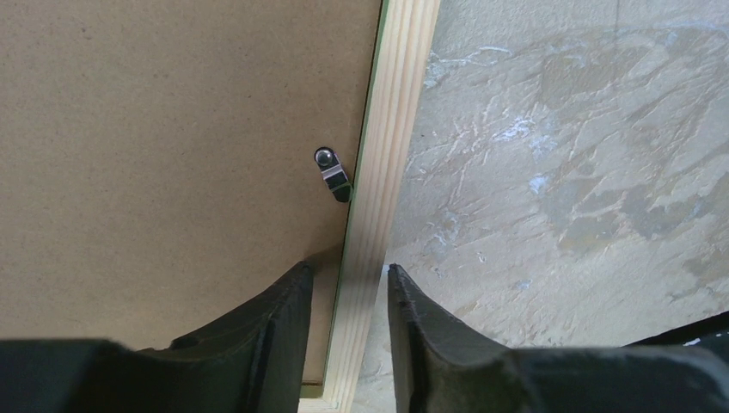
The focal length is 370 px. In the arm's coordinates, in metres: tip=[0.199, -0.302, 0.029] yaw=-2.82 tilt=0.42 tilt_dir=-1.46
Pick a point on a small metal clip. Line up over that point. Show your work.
Small metal clip: at (325, 155)
Where the gripper would land: (350, 270)
Error right in the image ≈ -0.009 m
Error up in the image ≈ 0.047 m
Image right, in the arm's axes = (cos(yaw), sin(yaw)) = (cos(-2.82), sin(-2.82)) = (-0.949, -0.316)
Image up, in the arm's axes = (-sin(yaw), cos(yaw)) = (0.316, -0.949)
Move = error right × image right + error up × image up = -0.009 × (-0.949, -0.316) + 0.047 × (0.316, -0.949) = (0.023, -0.042) m
Goal = tip + move = (0.199, -0.302) + (0.023, -0.042) = (0.222, -0.344) m
Length of the move = √(0.023² + (-0.042)²) = 0.048 m
Lined up before the move (within 0.02 m)? 0.048 ≥ 0.02, so no
